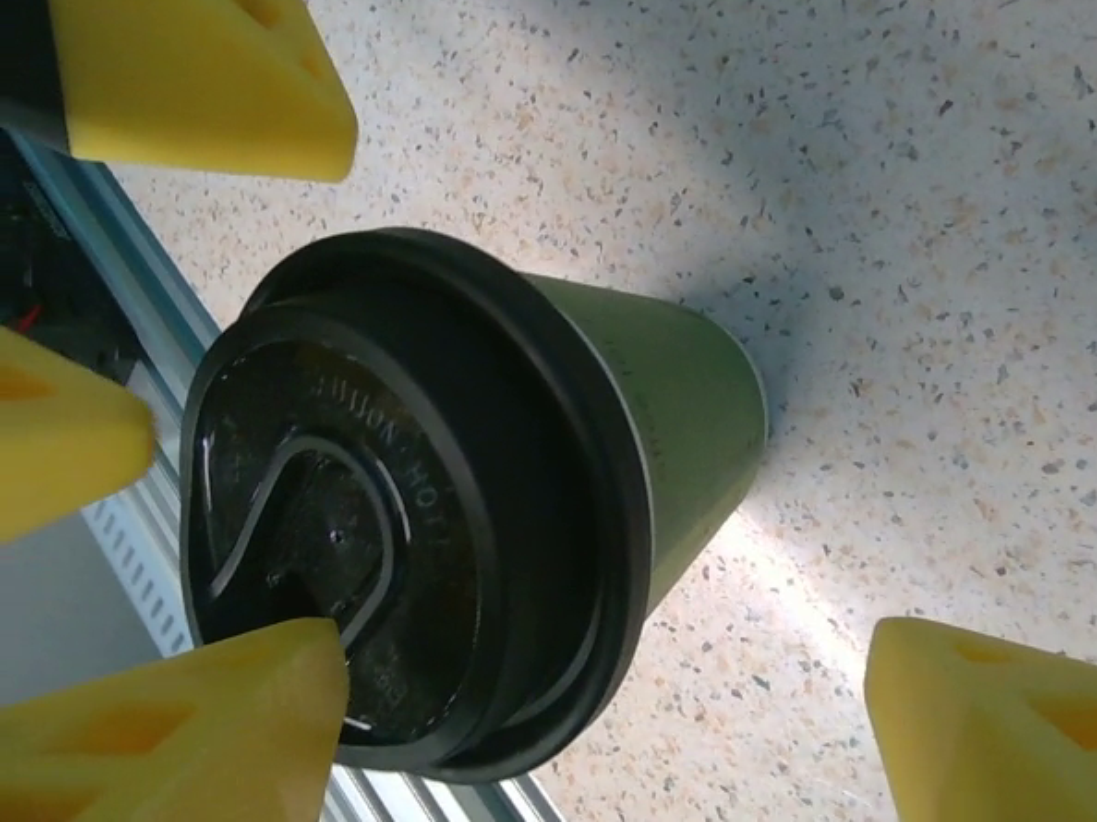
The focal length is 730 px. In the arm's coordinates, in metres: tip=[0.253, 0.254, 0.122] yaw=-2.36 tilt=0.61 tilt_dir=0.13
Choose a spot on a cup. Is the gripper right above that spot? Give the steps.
Cup: pixel (693, 416)
Where the gripper would land: (617, 643)
Error right in the picture ≈ -0.007 m, after correcting for the viewing angle (in raw pixels, the point is right of the landing spot)
Error up in the picture ≈ 0.024 m
Picture right, in the arm's axes = (cos(yaw), sin(yaw)) = (cos(-2.36), sin(-2.36)) = (-0.710, -0.704)
Picture up, in the arm's axes = (-sin(yaw), cos(yaw)) = (0.704, -0.710)
Move = error right × picture right + error up × picture up = -0.007 × (-0.710, -0.704) + 0.024 × (0.704, -0.710) = (0.022, -0.012) m
Target = tip + move = (0.253, 0.254) + (0.022, -0.012) = (0.275, 0.242) m
Length of the move = √(0.022² + (-0.012)²) = 0.025 m
Lined up (within 0.02 m)? 0.025 ≥ 0.02, so no
